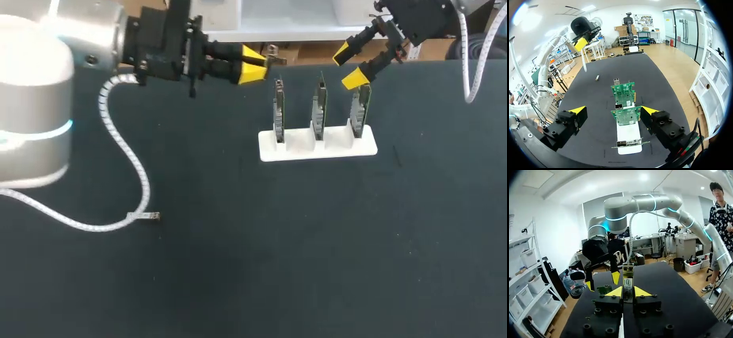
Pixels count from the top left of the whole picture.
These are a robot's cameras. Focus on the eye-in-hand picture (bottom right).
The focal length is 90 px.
Operator: Could you estimate how far the module at <627, 282> is from the camera? Round it. Answer in a sentence.
Robot: The module at <627, 282> sits 11 cm from the camera.
Operator: Depth of point <669, 263> minus depth of point <690, 293>? Round it. Answer in a sentence.
Robot: The additional distance from the camera to point <669, 263>, beyond point <690, 293>, is 189 cm.
Operator: Estimate the camera's range to point <576, 203>. Round it. Answer in a sentence.
Robot: Along the camera's viewing axis, point <576, 203> is 262 cm out.
Operator: Say the depth of point <644, 191>. Round it. Answer in a sentence.
Robot: The camera is separated from point <644, 191> by 250 cm.
Operator: Estimate how far from the lens point <644, 237> is. Round it. Answer in a sentence.
Robot: The image puts point <644, 237> at a depth of 252 cm.
